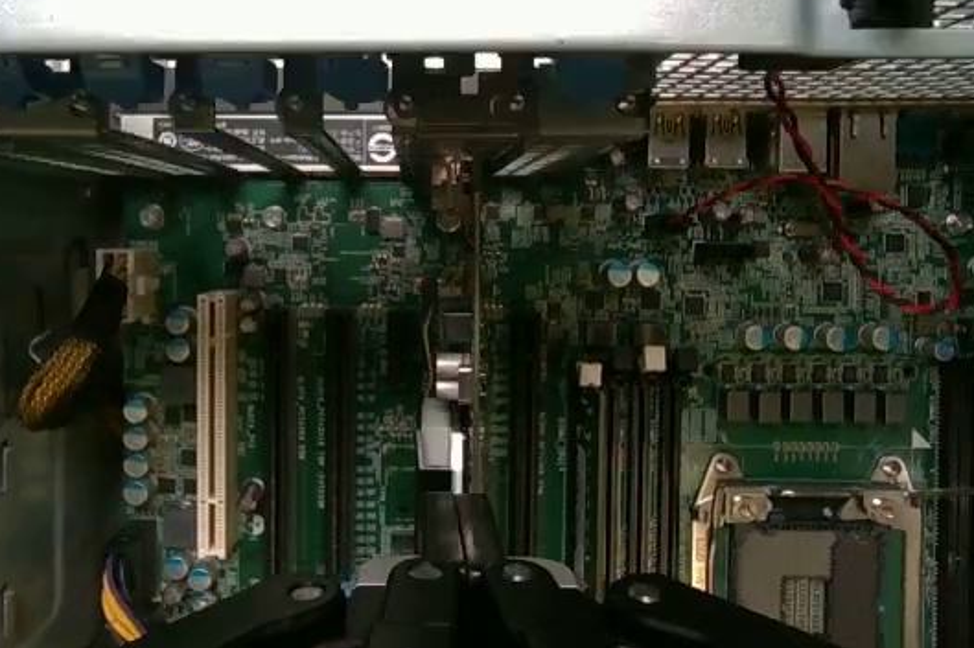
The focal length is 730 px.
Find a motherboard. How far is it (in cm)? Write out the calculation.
Location: (696, 402)
Edges: (127, 398), (967, 398)
Span in the image = 967 - 127 = 840 px
Real span ~ 27.9 cm
Depth = focal length * real span / span in the image = 730 * 27.9 / 840 = 24.2 cm
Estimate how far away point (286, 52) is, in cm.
9.6
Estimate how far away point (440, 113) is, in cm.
13.4
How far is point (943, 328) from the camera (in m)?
0.240
